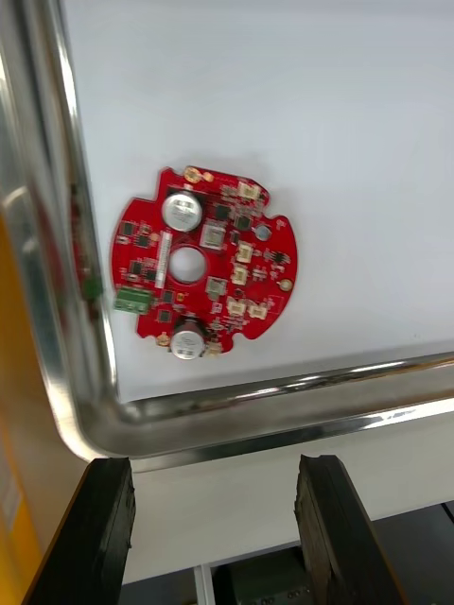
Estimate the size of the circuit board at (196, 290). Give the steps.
Real size ≈ 8.8 cm
Edges: (182, 358), (222, 173)
Size in pixels = √((222 − 182)² + (358 − 173)²) = 189 px
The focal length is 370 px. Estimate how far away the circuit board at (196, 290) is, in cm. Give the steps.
Distance from the camera = focal length × real size / size in pixels = 370 × 8.8 / 189 = 17.2 cm
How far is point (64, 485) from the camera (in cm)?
21.7
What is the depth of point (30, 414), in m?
0.195
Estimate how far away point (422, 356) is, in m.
0.245
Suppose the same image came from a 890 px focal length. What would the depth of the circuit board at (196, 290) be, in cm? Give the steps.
Distance from the camera = focal length × real size / size in pixels = 890 × 8.8 / 189 = 41.4 cm
